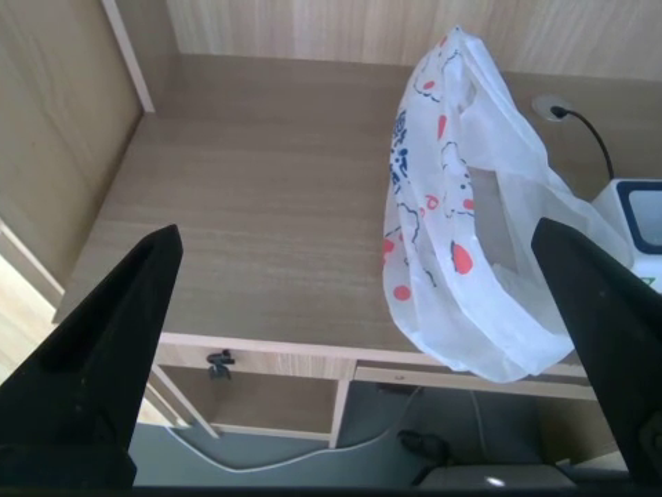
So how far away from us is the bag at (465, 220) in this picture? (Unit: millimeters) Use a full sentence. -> The camera is separated from the bag at (465, 220) by 376 mm.
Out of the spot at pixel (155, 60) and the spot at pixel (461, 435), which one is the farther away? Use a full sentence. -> Comparing how far the spot at pixel (155, 60) and the spot at pixel (461, 435) are from the camera, the farther is the spot at pixel (461, 435).
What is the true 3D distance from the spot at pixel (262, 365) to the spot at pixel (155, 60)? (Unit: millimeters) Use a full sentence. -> The spot at pixel (262, 365) and the spot at pixel (155, 60) are 420 mm apart.
